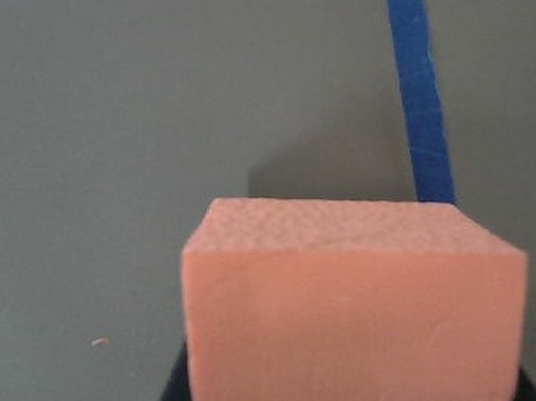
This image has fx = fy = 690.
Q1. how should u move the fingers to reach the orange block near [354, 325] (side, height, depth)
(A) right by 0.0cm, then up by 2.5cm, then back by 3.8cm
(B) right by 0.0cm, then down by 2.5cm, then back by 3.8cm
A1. A

